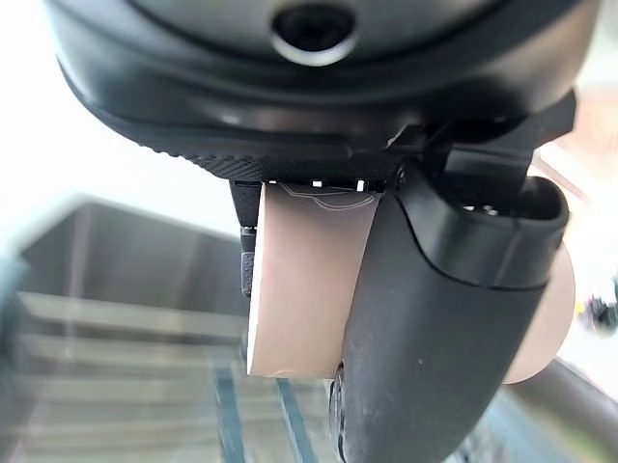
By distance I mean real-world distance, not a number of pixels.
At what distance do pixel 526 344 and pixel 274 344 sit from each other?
3.44 inches

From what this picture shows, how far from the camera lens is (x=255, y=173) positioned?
98mm

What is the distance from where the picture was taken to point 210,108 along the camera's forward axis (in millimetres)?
54

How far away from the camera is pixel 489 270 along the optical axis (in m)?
0.062

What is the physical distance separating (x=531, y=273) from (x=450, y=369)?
0.031 meters

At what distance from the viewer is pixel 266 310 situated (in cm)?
9.8

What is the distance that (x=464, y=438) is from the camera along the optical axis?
8.2 cm

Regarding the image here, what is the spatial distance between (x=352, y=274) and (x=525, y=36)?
0.072m

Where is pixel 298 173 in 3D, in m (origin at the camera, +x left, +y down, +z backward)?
(0.008, -0.022, -0.092)

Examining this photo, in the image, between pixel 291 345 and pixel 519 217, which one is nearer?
pixel 519 217

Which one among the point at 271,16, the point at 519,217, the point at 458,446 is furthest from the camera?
the point at 458,446

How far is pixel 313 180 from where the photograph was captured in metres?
0.098

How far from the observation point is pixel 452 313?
0.068 metres

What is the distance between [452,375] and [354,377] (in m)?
0.031

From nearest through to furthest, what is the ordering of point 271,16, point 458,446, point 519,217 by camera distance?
point 271,16 < point 519,217 < point 458,446

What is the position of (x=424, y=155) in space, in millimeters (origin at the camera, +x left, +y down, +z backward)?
(-24, -21, -70)

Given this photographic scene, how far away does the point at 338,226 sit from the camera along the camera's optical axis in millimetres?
97

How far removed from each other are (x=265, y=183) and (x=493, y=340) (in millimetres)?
82

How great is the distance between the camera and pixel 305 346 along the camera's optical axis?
0.332 ft

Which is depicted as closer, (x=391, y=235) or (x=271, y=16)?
(x=271, y=16)

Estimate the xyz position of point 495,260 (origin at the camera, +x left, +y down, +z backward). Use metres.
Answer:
(-0.036, 0.004, -0.061)

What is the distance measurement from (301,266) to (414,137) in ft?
0.170

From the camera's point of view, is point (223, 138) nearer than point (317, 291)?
Yes
